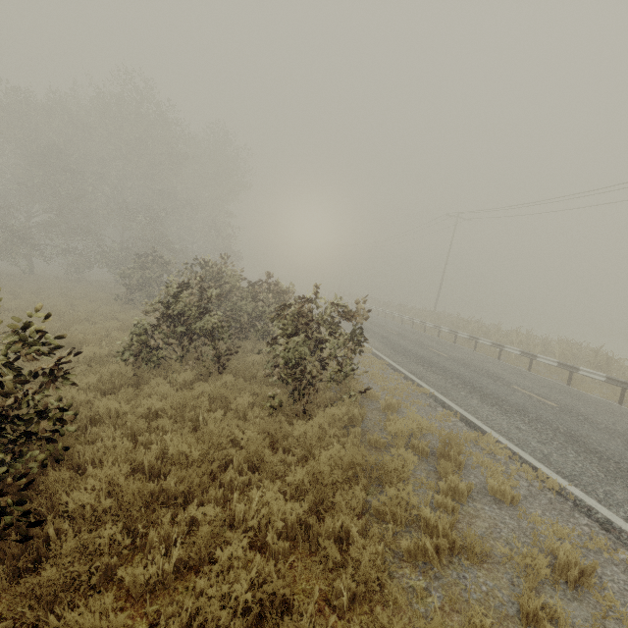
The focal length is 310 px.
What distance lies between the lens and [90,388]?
23.1ft

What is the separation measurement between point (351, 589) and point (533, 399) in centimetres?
943

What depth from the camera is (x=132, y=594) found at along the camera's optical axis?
10.2 ft

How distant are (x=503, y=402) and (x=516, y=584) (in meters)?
6.73

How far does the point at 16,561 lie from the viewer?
127 inches

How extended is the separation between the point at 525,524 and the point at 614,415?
308 inches

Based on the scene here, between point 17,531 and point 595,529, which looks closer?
point 17,531

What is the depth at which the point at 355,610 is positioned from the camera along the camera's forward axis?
330 cm

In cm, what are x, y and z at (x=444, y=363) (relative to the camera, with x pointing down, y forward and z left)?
(218, 1379, -575)

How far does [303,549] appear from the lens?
3961mm

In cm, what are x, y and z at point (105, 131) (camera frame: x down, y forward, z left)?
(-1401, 2417, 1605)

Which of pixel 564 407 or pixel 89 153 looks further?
pixel 89 153

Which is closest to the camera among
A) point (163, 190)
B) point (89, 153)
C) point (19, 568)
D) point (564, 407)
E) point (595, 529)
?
point (19, 568)

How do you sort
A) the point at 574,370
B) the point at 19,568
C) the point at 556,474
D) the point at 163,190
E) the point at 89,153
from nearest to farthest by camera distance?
the point at 19,568 → the point at 556,474 → the point at 574,370 → the point at 89,153 → the point at 163,190

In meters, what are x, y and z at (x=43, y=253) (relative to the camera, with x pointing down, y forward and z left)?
(-4.77, 24.83, 21.38)

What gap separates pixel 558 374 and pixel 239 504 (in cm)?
1792

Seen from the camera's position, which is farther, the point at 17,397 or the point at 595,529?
the point at 595,529

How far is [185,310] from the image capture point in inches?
340

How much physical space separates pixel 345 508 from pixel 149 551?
2387 mm

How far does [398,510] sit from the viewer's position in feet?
13.8

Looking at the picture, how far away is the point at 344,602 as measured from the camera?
313 centimetres

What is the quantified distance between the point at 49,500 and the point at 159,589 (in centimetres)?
179

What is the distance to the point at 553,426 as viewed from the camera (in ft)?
26.4
